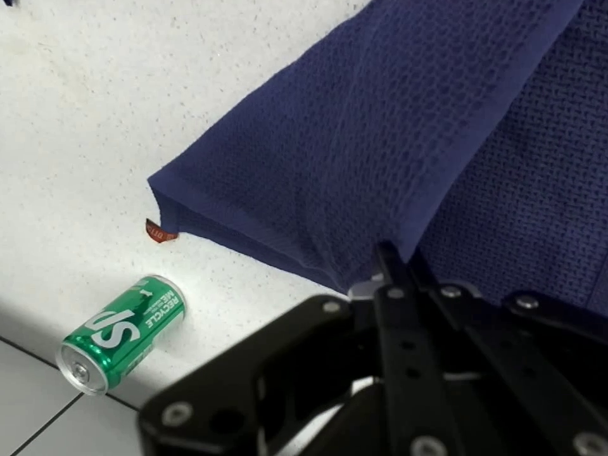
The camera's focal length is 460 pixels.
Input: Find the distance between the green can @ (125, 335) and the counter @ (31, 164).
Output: 206mm
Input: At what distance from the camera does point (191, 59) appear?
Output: 331mm
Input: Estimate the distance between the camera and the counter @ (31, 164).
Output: 461mm
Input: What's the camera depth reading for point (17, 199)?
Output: 497mm
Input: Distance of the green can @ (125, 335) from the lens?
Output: 389mm
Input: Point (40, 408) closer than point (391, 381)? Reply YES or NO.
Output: NO
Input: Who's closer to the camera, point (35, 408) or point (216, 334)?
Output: Point (216, 334)
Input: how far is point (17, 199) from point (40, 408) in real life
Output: 258mm
